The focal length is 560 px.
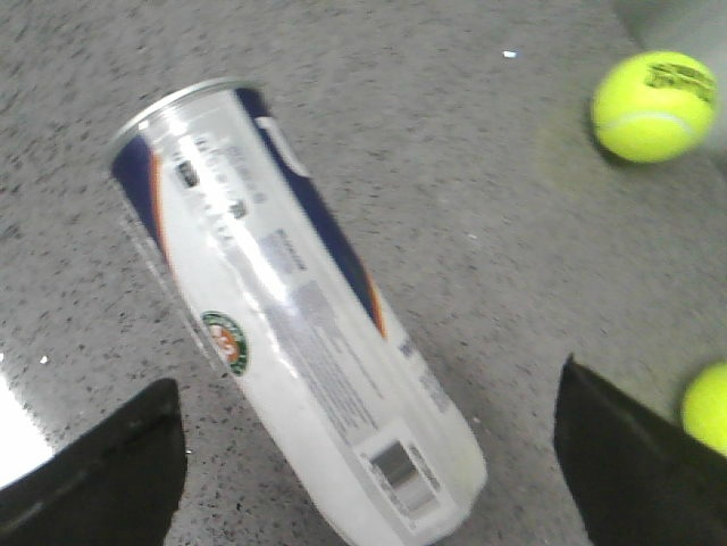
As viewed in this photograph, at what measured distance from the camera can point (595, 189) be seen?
373 millimetres

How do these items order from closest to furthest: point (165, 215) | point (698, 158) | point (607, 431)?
point (607, 431) < point (165, 215) < point (698, 158)

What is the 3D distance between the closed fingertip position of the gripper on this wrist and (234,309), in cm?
10.7

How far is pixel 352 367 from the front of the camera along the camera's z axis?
217mm

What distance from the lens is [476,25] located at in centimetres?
37.3

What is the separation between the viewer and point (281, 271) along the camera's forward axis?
21.4 centimetres

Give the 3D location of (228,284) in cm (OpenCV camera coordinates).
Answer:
(-4.9, 0.9, 20.9)

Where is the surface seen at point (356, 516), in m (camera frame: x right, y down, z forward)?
(-0.002, 0.099, 0.218)

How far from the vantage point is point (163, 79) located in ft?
0.980

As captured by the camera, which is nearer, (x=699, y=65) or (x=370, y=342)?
(x=370, y=342)

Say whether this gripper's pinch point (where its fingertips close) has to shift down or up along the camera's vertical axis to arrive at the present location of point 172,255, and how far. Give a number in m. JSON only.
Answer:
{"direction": "up", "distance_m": 0.034}

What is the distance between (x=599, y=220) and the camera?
368 mm

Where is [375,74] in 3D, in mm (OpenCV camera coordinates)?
(9, -112, 340)

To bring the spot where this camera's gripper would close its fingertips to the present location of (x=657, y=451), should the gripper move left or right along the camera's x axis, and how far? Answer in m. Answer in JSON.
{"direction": "right", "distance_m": 0.040}

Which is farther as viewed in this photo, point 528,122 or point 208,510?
point 528,122

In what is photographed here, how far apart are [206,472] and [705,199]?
1.233ft

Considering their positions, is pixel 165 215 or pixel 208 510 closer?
pixel 165 215

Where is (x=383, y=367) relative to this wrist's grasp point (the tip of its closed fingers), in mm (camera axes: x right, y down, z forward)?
(6, 11, 105)

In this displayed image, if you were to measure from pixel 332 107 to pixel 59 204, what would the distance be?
6.01 inches

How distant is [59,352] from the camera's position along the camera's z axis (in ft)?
0.831

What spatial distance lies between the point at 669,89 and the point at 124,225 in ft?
1.009

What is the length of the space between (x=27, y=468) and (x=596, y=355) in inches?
12.00

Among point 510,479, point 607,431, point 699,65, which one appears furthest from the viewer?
point 699,65

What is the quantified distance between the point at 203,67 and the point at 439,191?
0.492 feet

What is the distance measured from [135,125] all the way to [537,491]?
272mm

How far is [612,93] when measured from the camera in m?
0.339

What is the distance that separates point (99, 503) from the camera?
0.082 m
